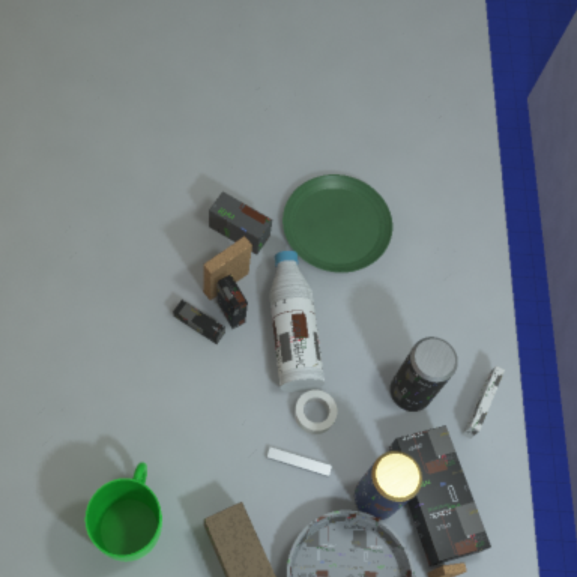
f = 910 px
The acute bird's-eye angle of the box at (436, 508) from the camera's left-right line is 74°.
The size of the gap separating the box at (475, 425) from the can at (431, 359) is 5 cm.
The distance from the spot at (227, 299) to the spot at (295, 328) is 9 cm.
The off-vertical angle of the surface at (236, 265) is 1°.
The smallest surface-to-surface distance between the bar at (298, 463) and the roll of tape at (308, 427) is 3 cm.
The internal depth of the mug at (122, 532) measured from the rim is 9 cm.
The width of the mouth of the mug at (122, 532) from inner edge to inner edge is 8 cm.
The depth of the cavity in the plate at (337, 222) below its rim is 1 cm.
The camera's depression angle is 67°.
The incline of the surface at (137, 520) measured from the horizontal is 0°.
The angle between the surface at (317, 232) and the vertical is 90°.
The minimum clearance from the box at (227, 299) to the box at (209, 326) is 1 cm.
